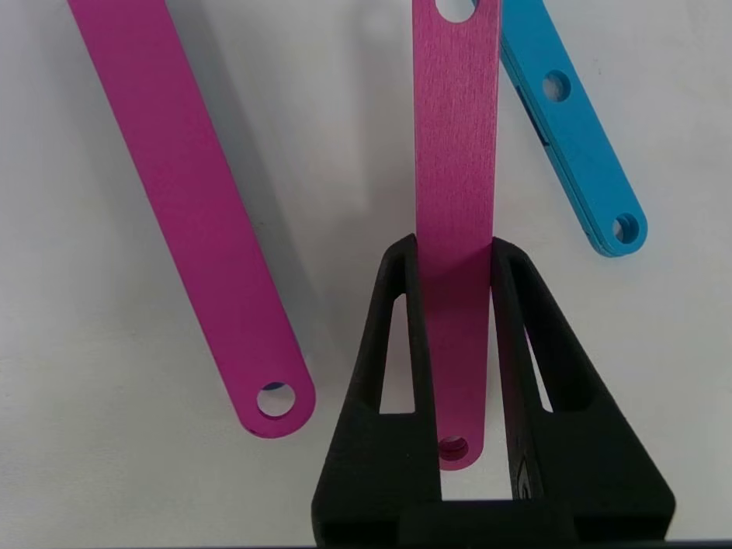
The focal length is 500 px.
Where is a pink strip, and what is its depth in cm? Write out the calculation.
Location: (126, 26)
Edge pixels: (159, 225), (237, 193)
Size in the image = √((237 − 159)² + (225 − 193)²) = 84 px
True size ≈ 1.9 cm
Distance = focal length × true size ÷ size in the image = 500 × 1.9 ÷ 84 = 11.3 cm
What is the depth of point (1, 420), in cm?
11.6
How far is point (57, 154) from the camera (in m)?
0.120
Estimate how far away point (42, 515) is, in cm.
11.8
